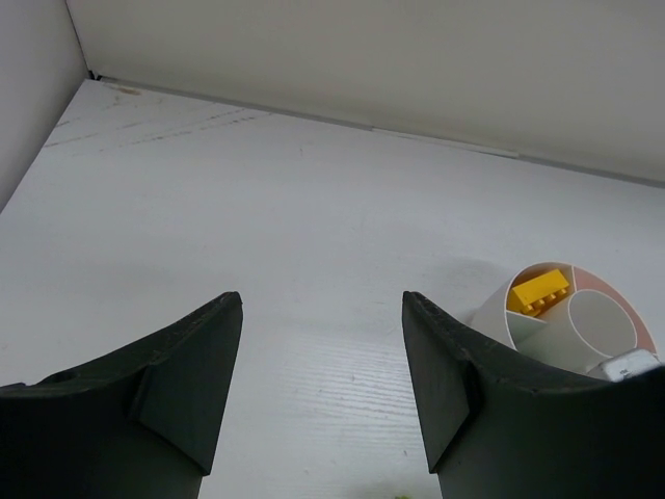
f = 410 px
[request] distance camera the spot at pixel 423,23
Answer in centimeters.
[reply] 47.4
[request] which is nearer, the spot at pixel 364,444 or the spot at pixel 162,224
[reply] spot at pixel 364,444
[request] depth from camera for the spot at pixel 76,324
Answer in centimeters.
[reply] 36.3
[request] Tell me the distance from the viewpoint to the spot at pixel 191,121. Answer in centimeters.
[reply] 52.4
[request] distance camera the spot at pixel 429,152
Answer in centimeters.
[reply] 58.5
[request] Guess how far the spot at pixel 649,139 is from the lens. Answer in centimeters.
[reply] 60.9
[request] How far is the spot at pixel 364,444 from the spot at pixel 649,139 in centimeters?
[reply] 61.9
